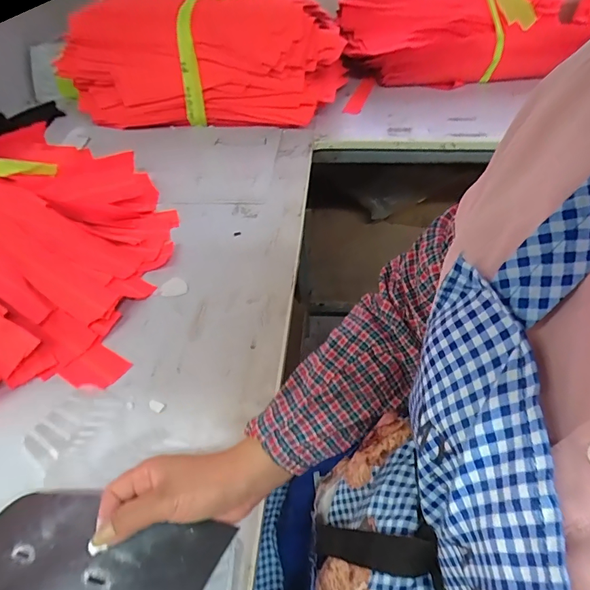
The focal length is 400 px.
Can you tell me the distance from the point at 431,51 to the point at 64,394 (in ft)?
3.832

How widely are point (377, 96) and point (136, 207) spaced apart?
745 mm

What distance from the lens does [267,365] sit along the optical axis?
52.5 cm

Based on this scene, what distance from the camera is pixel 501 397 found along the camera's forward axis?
0.173 metres

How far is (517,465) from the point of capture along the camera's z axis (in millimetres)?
160

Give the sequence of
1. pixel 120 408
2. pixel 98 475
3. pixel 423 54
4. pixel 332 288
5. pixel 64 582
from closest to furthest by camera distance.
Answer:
pixel 64 582, pixel 98 475, pixel 120 408, pixel 423 54, pixel 332 288

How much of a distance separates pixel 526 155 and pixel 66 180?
2.512ft

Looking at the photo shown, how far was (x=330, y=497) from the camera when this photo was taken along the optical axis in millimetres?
428

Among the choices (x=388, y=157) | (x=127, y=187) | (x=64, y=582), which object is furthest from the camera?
(x=388, y=157)

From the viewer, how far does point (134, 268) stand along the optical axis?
2.148 ft

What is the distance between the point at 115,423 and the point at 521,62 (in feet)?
4.356

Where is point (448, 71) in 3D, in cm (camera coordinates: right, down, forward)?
(42.6, -61.9, 112.7)

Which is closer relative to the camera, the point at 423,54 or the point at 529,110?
the point at 529,110

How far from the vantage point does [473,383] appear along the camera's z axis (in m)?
0.195

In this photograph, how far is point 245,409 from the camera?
19.15 inches

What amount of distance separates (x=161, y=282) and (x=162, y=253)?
6.7cm

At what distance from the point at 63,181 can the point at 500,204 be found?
75.6 cm

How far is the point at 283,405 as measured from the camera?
0.361 metres

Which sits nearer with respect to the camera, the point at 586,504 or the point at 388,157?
the point at 586,504

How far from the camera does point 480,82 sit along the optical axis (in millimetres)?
1143

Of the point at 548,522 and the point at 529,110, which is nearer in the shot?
the point at 548,522

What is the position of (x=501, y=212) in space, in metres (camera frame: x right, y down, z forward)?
(0.112, -0.045, 0.217)

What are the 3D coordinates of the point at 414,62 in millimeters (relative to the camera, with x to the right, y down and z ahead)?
(326, -628, 1104)
